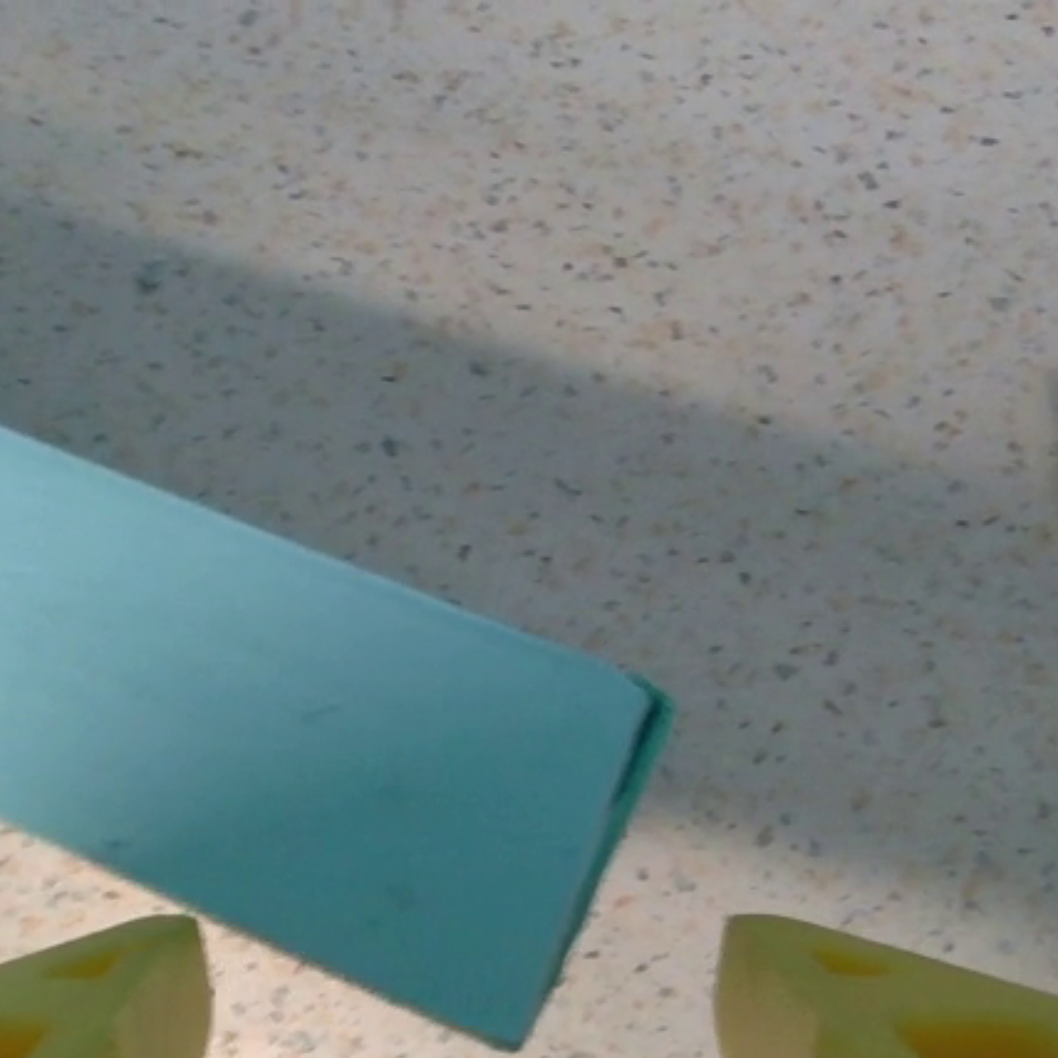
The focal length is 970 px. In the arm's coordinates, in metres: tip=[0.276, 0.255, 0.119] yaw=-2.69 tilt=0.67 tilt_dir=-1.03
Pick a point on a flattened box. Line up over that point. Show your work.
Flattened box: at (147, 670)
Where the gripper would land: (462, 963)
Offset right in the picture: about -0.034 m
Offset up in the picture: about 0.029 m
Picture right, in the arm's axes = (cos(yaw), sin(yaw)) = (cos(-2.69), sin(-2.69)) = (-0.900, -0.436)
Picture up, in the arm's axes = (-sin(yaw), cos(yaw)) = (0.436, -0.900)
Move = offset right * picture right + offset up * picture up = -0.034 * (-0.900, -0.436) + 0.029 * (0.436, -0.900) = (0.043, -0.011) m
New position = tip + move = (0.276, 0.255) + (0.043, -0.011) = (0.319, 0.244) m
Length of the move = sqrt(0.043^2 + (-0.011)^2) = 0.044 m
Already lined up (within 0.02 m)? 0.044 >= 0.02, so no
